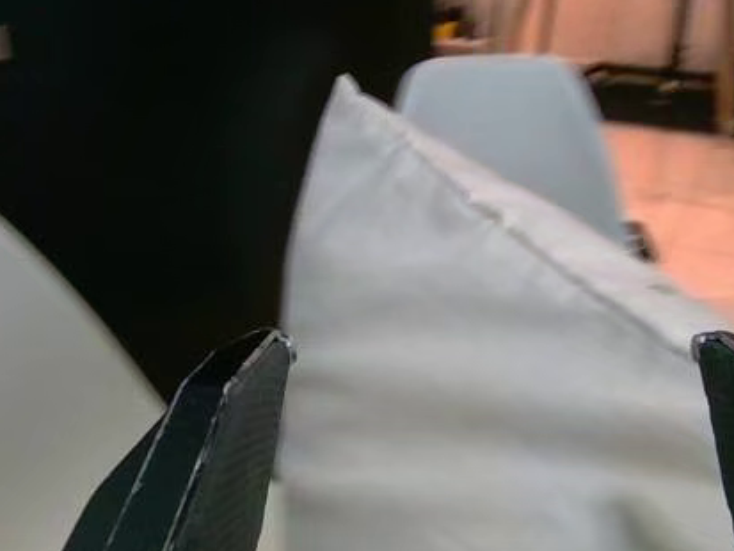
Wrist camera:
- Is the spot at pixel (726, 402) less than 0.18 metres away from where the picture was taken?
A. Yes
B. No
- A
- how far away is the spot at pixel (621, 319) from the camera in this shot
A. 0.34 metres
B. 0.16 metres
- B
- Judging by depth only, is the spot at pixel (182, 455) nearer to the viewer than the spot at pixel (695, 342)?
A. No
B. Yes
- B
